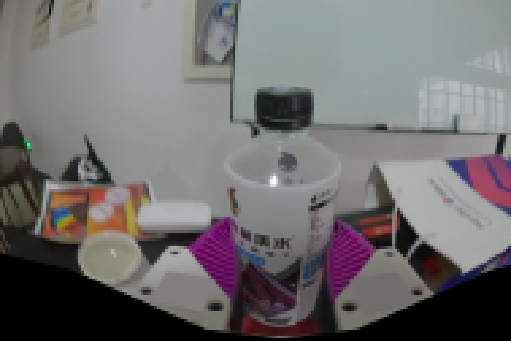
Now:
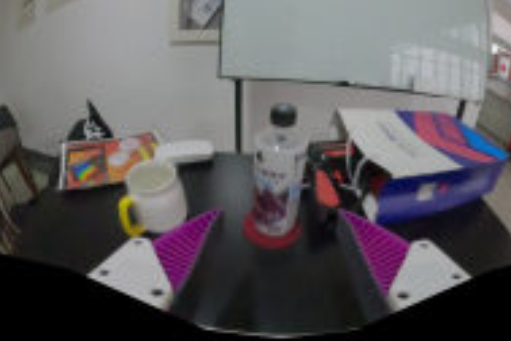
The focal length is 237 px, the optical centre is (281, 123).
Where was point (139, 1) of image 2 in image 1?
[151, 33]
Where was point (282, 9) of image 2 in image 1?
[304, 38]
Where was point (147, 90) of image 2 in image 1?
[159, 130]
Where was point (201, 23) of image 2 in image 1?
[217, 58]
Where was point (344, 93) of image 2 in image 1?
[377, 137]
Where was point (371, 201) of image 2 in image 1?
hidden
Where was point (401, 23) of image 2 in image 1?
[441, 50]
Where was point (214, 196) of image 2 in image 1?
hidden
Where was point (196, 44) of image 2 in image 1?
[211, 82]
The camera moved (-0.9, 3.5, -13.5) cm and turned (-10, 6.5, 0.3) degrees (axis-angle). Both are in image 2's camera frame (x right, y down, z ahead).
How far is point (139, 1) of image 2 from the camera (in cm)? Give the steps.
Match in image 1: (151, 33)
Lens distortion: too large to triangulate
Depth ≈ 98.8 cm
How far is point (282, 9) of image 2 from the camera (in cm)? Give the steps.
Match in image 1: (304, 38)
Lens distortion: too large to triangulate
Depth ≈ 69.5 cm
